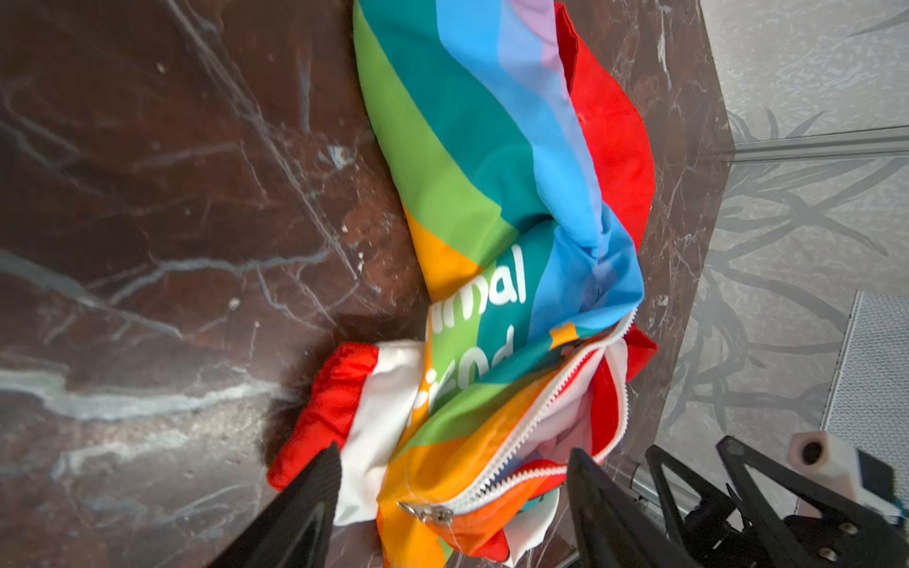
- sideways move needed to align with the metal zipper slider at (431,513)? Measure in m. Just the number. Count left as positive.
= +0.011
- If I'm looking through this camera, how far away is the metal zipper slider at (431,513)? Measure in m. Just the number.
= 0.174
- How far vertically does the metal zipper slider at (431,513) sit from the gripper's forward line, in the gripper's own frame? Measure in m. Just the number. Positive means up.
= -0.096
